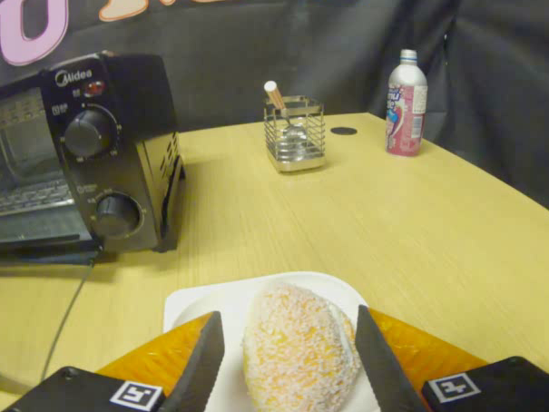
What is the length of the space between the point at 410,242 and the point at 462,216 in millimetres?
92

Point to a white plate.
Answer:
(198, 309)

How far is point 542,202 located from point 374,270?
1.946 ft

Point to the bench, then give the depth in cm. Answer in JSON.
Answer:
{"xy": [428, 242], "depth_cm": 26.2}

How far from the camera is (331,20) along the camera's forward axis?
0.55 meters

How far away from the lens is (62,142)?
174 millimetres

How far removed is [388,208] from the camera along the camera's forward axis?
12.59 inches

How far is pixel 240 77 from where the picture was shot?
61.8 centimetres

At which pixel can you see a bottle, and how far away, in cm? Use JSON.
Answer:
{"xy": [405, 105], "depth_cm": 38.0}

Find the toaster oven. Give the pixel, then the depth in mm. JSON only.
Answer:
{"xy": [43, 161], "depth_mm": 365}

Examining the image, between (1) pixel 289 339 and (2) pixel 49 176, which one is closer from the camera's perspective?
(1) pixel 289 339

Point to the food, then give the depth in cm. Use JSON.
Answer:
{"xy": [299, 357], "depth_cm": 12.7}

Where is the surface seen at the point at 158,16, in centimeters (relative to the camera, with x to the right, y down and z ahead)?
(-26.6, -47.6, 49.0)

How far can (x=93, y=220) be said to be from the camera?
219 millimetres

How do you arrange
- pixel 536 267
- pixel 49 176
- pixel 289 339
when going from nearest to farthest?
pixel 289 339, pixel 536 267, pixel 49 176

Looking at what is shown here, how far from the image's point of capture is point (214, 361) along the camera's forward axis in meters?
0.12

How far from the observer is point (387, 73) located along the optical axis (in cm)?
63.8

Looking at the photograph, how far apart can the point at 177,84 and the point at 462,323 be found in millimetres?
703

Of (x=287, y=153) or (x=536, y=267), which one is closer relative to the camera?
(x=536, y=267)

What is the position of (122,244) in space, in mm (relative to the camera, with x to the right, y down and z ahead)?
(-136, 40, 240)

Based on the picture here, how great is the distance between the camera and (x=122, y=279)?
238 millimetres

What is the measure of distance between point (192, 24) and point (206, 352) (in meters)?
0.69

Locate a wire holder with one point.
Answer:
(293, 134)
